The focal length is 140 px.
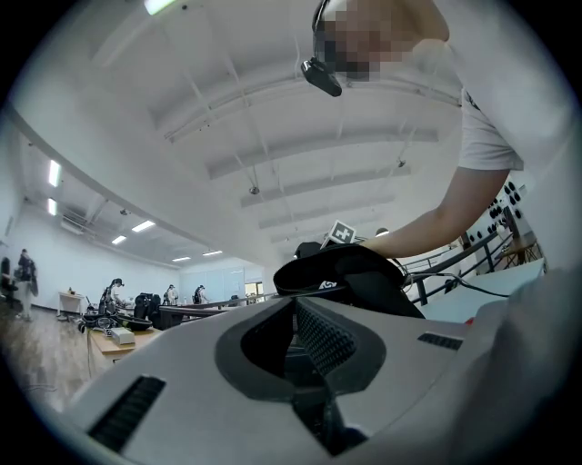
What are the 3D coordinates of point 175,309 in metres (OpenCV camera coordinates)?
(-1.448, 0.958, 1.276)

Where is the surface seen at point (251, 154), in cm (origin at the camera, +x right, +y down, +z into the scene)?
(-82.0, -156.8, 249.0)

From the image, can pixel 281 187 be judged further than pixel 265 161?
Yes

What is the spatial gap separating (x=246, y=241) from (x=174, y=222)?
2652mm

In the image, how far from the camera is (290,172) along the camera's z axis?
317.8cm

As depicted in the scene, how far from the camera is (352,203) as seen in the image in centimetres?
482.5

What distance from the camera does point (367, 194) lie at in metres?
4.451

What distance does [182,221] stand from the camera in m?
1.991

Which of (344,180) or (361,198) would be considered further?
(361,198)

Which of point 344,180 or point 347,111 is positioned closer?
point 347,111

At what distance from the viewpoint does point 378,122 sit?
200.7cm

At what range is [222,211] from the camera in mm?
3300

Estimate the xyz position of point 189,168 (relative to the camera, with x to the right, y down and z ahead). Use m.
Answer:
(-2.018, -1.266, 2.194)

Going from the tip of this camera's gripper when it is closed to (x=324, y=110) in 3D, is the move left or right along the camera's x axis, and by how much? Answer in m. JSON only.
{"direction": "right", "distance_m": 0.521}

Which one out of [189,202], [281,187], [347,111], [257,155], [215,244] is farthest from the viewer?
[281,187]

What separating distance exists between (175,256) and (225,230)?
3782mm

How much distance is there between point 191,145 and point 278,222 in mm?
3725

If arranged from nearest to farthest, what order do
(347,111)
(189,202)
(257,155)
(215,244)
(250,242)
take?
(347,111) < (189,202) < (257,155) < (215,244) < (250,242)

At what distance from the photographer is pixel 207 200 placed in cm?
276.4

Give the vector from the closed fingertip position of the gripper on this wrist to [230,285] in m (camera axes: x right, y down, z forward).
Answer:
(-2.725, 2.288, 5.431)

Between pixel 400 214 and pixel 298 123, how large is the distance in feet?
17.052

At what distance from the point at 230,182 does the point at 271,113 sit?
1874mm

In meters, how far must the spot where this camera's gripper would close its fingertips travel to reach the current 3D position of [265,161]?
2.888

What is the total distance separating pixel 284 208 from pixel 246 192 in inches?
56.23

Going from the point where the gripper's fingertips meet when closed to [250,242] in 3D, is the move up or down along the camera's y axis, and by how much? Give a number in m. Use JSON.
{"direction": "down", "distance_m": 0.303}

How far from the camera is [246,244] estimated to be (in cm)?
434.3

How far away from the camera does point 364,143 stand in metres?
2.394
